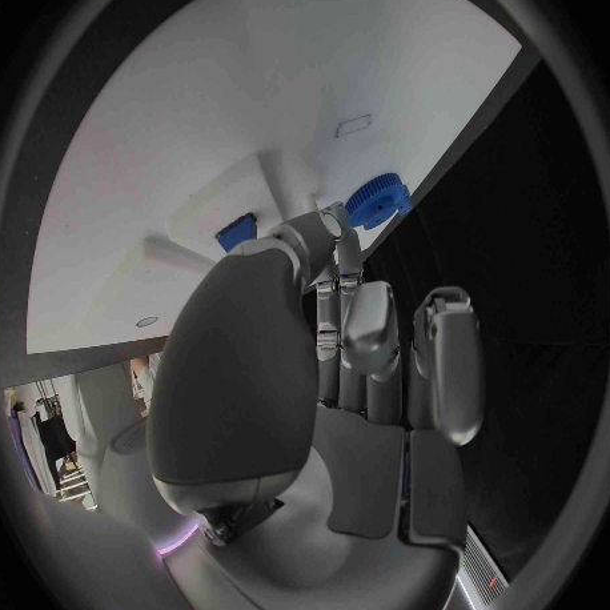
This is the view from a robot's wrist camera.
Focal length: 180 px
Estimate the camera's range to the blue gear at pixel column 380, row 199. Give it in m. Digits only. 0.137
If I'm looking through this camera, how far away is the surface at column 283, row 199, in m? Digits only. 0.106
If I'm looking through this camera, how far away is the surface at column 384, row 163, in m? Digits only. 0.111
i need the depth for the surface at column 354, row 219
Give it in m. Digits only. 0.158
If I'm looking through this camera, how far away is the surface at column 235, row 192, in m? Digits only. 0.071
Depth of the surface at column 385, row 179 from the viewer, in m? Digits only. 0.126
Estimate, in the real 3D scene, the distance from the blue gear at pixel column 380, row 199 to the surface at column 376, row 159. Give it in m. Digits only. 0.037
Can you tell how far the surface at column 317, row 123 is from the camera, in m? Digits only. 0.065
